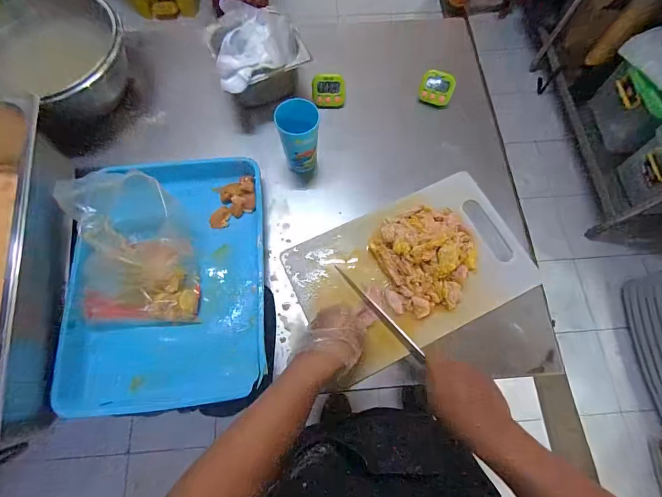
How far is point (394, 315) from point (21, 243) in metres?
0.547

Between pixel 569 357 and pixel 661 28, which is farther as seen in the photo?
pixel 569 357

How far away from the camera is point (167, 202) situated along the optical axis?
59.1 centimetres

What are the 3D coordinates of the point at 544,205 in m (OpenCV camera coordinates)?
(0.991, -0.198, 1.625)

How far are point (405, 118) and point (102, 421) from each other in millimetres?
815

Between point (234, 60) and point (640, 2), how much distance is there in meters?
1.516

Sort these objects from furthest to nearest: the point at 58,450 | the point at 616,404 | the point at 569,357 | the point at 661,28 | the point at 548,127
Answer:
the point at 548,127
the point at 569,357
the point at 616,404
the point at 661,28
the point at 58,450

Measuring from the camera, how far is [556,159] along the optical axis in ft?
5.213

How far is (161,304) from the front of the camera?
54.8cm

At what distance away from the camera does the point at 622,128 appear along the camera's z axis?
133.0 centimetres

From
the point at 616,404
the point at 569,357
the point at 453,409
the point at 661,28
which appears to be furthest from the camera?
the point at 569,357

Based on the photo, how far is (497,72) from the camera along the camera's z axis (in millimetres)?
1876

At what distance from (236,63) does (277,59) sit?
74 mm

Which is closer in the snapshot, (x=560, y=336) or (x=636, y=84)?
(x=636, y=84)

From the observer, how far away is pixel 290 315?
23.09 inches

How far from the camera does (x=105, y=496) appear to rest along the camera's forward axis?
0.579m

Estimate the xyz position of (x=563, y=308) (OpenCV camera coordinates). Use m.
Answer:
(1.001, 0.259, 1.507)

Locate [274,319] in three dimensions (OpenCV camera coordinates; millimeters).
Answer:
(-96, 120, 595)

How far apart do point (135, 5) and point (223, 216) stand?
1.720m

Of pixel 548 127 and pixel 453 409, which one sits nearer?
pixel 453 409

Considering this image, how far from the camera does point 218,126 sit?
754mm

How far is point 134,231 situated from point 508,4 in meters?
2.028

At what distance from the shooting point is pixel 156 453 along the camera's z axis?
63.8 centimetres
